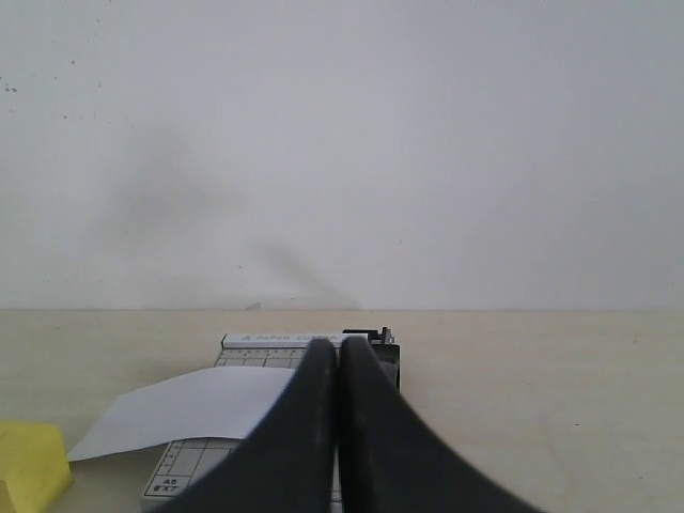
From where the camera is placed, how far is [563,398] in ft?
1.78

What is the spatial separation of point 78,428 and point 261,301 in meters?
0.29

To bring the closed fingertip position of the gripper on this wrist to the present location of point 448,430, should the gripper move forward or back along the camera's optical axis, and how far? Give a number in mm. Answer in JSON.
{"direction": "forward", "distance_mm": 384}

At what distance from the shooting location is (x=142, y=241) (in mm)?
736

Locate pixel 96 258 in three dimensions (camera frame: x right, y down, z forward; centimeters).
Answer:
(-34.5, 3.5, 75.2)

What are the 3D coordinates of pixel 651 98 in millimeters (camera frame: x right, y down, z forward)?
(358, -155, 611)

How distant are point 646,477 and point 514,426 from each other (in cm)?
11.0

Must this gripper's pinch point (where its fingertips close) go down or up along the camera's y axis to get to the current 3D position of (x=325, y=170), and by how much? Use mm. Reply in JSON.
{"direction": "up", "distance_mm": 113}

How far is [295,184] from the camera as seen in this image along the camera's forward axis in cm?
68.7

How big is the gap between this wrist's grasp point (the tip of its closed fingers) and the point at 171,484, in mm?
361

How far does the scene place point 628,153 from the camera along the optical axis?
63.7 cm

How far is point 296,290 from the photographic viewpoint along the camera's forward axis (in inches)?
29.39

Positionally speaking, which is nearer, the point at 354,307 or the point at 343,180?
the point at 343,180

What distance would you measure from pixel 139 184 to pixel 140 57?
0.533 ft

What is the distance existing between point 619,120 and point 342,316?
424mm

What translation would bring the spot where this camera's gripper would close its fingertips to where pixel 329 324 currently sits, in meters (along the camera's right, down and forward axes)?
(-0.014, 0.091, 0.596)

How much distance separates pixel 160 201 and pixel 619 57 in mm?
587

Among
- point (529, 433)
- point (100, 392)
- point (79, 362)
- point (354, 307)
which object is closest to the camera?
point (529, 433)

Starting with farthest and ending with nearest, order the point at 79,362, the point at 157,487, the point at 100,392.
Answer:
the point at 79,362, the point at 100,392, the point at 157,487

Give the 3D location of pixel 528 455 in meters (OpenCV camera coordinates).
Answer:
(0.166, 0.196, 0.469)

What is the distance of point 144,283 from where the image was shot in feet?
2.50

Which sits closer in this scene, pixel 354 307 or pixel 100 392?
pixel 100 392

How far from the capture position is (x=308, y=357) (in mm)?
104

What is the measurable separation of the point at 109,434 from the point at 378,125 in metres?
0.45

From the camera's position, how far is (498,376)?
58.2cm

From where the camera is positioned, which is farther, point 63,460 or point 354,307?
point 354,307

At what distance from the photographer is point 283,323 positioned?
0.72 meters
